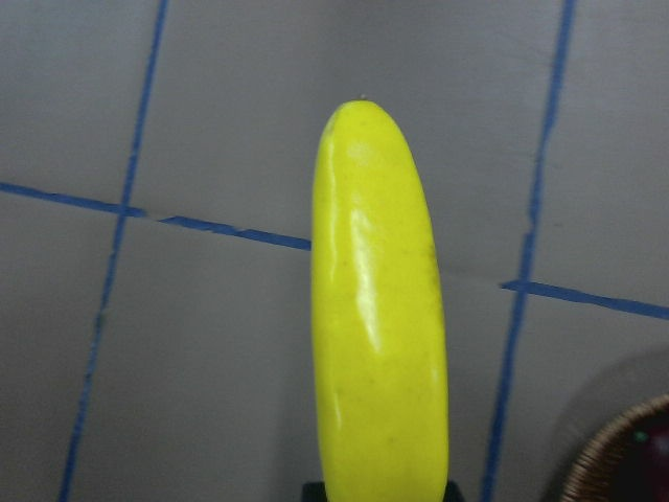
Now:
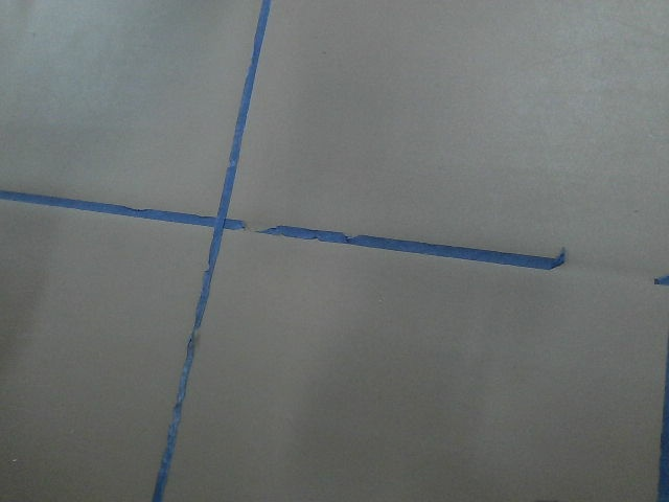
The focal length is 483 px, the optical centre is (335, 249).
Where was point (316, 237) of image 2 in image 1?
[209, 229]
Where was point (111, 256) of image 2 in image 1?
[25, 238]
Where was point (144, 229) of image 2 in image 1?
[55, 213]
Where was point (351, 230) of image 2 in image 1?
[240, 224]
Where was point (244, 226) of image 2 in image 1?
[144, 215]
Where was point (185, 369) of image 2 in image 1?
[93, 345]
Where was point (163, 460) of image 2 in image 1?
[76, 423]
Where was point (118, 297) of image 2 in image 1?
[33, 277]
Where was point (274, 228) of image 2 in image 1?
[172, 218]
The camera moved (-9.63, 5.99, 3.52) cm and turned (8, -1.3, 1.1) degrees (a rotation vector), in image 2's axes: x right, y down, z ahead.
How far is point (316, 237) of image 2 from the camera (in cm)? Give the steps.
Match in image 1: (209, 229)
Lens distortion: small
Without the rotation = (209, 229) rotated by (-8, 1.3, -1.1) degrees = (220, 299)
Shift in x = 220 - 316 = -96 px
Pixels from centre = 220 - 335 = -115 px
Depth = (focal length · move right - pixels from centre · move ahead) / shift = (483 · (-9.63) - (-115) · 3.52) / (-96) = (-4651.29 - (-404.8)) / (-96) = -4246.49 / (-96) = 44.2 cm
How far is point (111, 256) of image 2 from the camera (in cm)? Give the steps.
Match in image 1: (25, 238)
Lens distortion: small
Without the rotation = (25, 238) rotated by (-8, 1.3, -1.1) degrees = (39, 311)
Shift in x = 39 - 111 = -72 px
Pixels from centre = 39 - 335 = -296 px
Depth = (focal length · move right - pixels from centre · move ahead) / shift = (483 · (-9.63) - (-296) · 3.52) / (-72) = (-4651.29 - (-1041.92)) / (-72) = -3609.37 / (-72) = 50.1 cm
